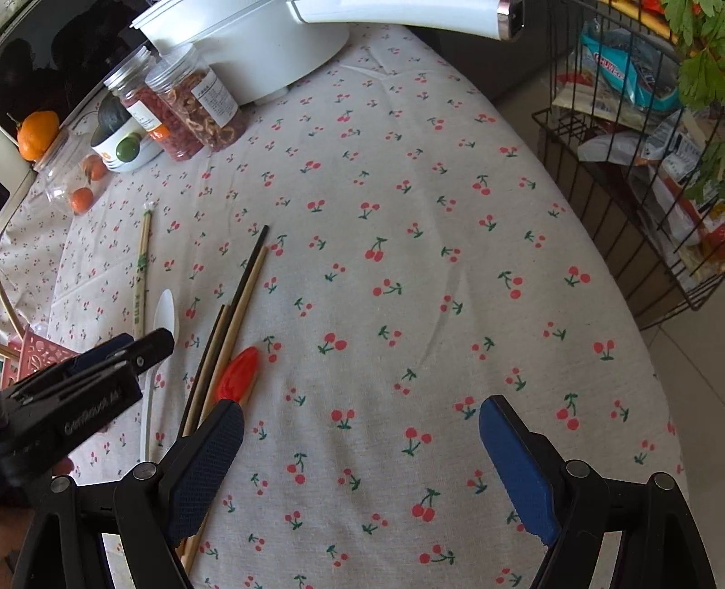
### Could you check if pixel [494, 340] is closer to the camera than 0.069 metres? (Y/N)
N

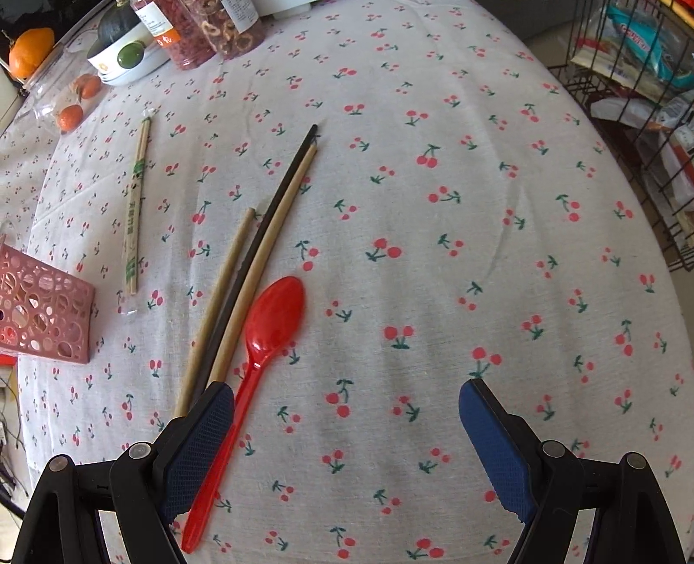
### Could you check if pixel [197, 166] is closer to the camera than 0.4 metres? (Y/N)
Y

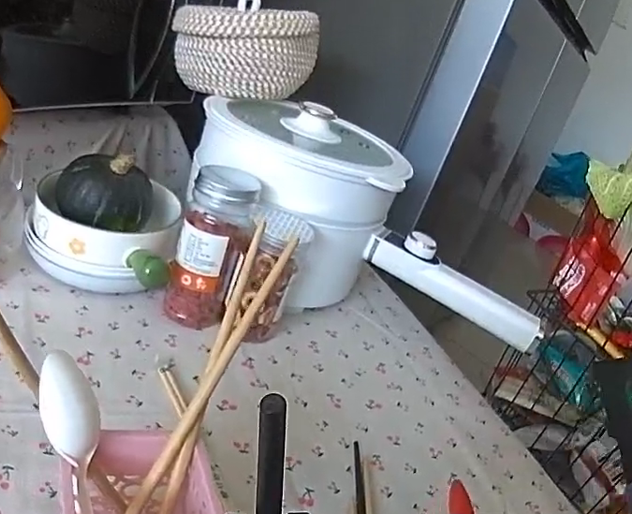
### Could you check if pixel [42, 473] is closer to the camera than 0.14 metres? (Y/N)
N

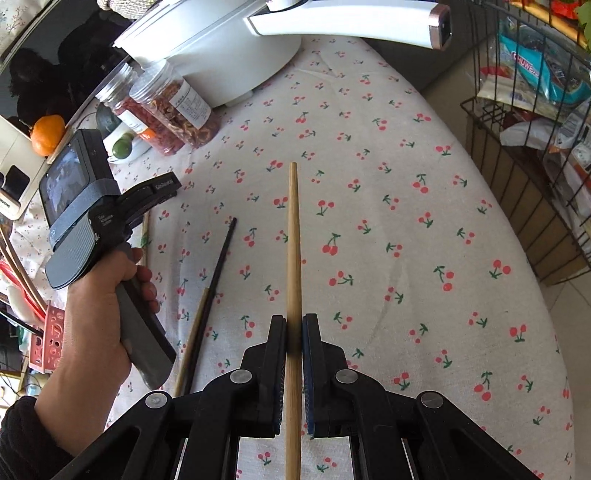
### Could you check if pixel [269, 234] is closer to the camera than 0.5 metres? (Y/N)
Y

